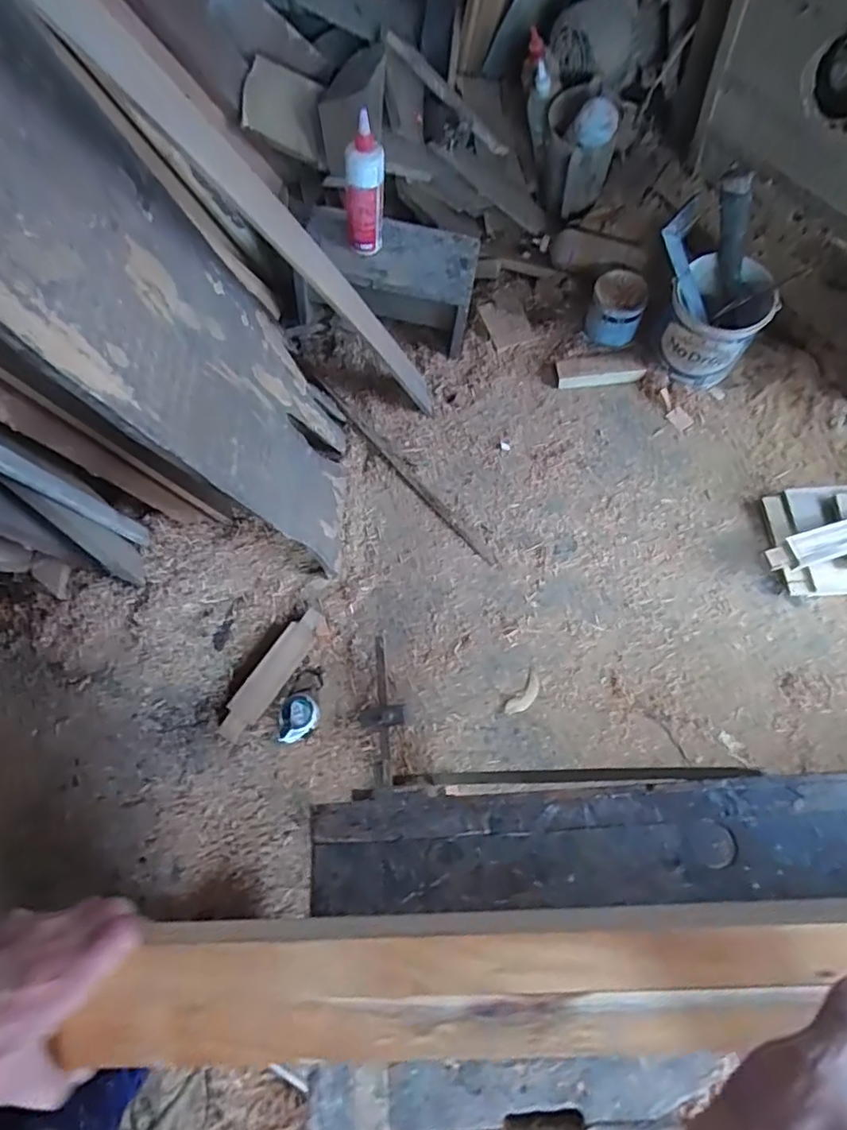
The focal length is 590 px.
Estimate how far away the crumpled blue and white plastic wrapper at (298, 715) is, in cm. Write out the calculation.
Edge pixels: (295, 693), (295, 743)
Actual size ≈ 8.4 cm
Apparent size = 743 − 693 = 50 px
Depth = focal length × actual size ÷ apparent size = 590 × 8.4 ÷ 50 = 99.1 cm
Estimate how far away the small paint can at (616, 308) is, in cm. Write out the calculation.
Edge pixels: (626, 268), (605, 349)
Actual size ≈ 17.2 cm
Apparent size = √((626 − 605)² + (349 − 268)²) = 84 px
Depth = focal length × actual size ÷ apparent size = 590 × 17.2 ÷ 84 = 120.8 cm
